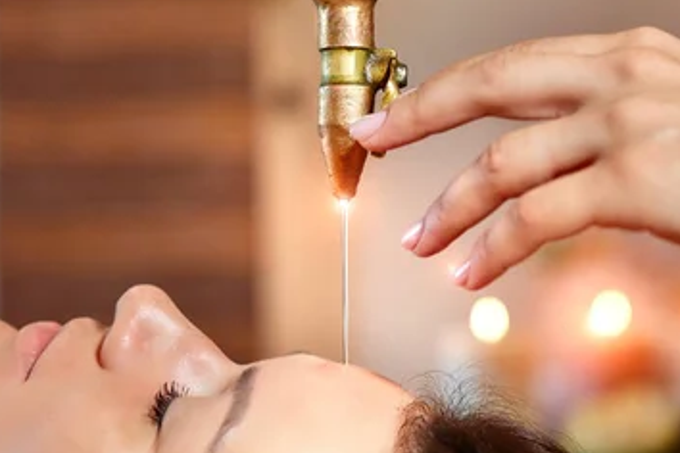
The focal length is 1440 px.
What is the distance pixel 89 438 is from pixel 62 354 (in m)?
0.09

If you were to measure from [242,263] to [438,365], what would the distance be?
442mm

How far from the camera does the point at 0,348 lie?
1.11 m

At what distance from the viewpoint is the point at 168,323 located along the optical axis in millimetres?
1091

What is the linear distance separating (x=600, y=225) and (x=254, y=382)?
33cm

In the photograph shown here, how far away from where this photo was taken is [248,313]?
2801 millimetres

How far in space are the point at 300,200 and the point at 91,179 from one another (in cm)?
47

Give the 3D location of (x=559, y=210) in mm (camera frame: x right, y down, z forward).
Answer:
(122, -9, 797)

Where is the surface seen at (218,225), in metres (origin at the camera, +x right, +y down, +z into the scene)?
(-0.23, 0.00, 2.78)

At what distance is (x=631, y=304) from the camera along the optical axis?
263 cm

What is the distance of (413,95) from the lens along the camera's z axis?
0.81 meters

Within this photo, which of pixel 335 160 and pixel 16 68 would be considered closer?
pixel 335 160

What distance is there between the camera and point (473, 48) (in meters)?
3.06

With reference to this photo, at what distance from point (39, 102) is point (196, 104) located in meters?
0.32

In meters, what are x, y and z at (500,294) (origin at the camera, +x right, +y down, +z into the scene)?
(0.33, 0.14, 2.92)

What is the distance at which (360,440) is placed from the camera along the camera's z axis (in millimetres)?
1010

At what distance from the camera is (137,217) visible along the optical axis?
2.80 meters

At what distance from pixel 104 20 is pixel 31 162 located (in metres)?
0.31

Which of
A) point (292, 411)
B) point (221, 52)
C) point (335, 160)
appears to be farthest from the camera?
point (221, 52)

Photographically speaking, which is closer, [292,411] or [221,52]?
[292,411]

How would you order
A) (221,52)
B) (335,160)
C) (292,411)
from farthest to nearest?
(221,52) > (292,411) > (335,160)

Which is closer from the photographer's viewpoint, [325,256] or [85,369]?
[85,369]

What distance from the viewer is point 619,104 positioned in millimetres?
801
